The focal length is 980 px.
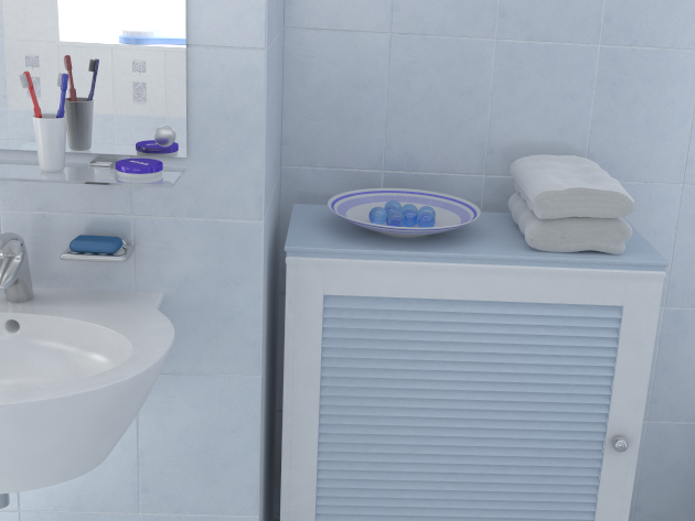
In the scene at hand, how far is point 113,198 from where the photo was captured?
6.30 feet

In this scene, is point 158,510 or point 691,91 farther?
point 691,91

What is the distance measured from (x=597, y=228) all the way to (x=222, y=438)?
912mm

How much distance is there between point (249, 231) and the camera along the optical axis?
194 centimetres

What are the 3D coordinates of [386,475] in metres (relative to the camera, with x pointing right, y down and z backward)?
(0.09, 0.49, -2.22)

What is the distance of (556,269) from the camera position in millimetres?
2063

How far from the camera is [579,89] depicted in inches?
92.8

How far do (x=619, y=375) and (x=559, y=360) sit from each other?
139 millimetres

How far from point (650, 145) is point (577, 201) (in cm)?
49

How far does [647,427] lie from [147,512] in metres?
1.35

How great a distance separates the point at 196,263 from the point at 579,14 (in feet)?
3.58

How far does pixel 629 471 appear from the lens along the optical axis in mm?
2218

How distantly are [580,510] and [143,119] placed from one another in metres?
1.31

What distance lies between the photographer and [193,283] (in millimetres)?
1975

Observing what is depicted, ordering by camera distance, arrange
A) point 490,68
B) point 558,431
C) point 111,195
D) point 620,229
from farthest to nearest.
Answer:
point 490,68 > point 558,431 > point 620,229 > point 111,195

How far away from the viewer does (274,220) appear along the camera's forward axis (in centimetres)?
224

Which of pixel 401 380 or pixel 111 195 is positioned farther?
pixel 401 380

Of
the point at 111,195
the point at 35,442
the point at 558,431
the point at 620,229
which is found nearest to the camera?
the point at 35,442

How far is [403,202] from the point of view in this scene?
2.33 m

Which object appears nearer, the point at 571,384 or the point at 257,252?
the point at 257,252

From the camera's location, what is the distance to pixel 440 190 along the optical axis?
7.98 ft

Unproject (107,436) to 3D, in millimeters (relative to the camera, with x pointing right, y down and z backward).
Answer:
(-399, 294, -1657)

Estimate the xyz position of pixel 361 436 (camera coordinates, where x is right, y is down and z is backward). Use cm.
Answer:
(3, 40, -220)
